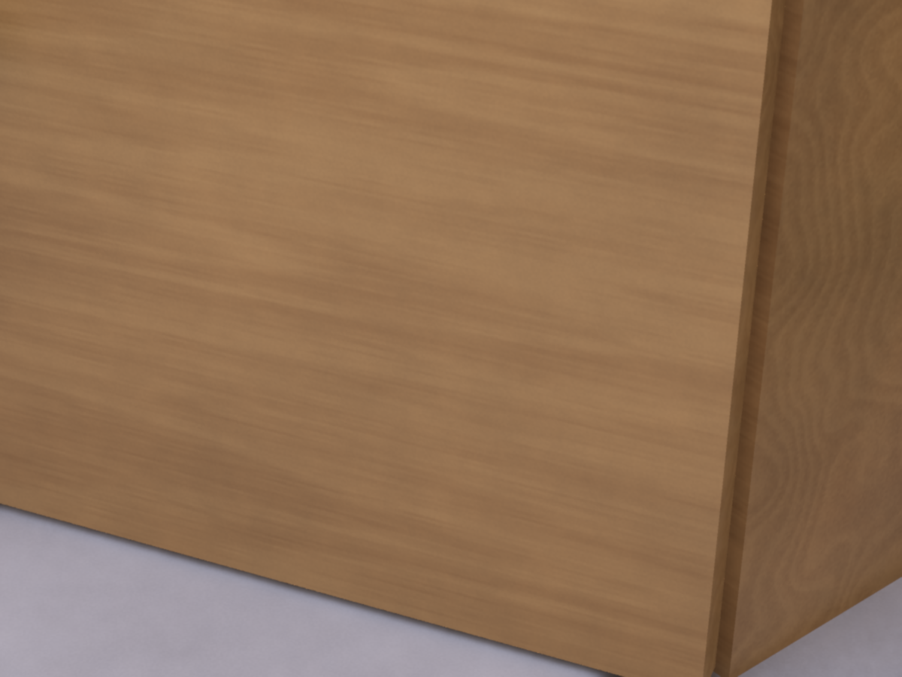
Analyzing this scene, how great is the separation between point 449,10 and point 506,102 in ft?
0.086

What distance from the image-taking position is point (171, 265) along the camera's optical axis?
1.818 ft

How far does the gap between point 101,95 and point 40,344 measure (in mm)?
89

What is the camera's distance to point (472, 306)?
52.1 cm

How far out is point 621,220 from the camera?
491mm

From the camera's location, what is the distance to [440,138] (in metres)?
0.500

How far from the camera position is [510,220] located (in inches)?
19.84

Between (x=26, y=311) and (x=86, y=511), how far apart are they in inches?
2.73

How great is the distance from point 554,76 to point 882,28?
0.262 feet

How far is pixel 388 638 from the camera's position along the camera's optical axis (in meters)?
0.580

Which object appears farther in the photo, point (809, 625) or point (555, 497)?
point (809, 625)

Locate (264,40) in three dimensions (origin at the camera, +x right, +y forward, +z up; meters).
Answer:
(-0.047, 0.507, 0.075)

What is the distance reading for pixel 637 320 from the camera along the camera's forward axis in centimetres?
50.4

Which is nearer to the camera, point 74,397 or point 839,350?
point 839,350

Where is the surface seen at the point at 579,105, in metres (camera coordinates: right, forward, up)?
(0.031, 0.481, 0.055)

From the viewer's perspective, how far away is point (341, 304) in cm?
53.8

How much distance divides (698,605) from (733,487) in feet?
0.111

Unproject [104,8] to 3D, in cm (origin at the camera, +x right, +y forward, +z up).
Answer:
(-8.9, 52.1, 8.5)

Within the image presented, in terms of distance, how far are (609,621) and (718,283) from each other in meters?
0.114

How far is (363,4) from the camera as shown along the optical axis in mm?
490
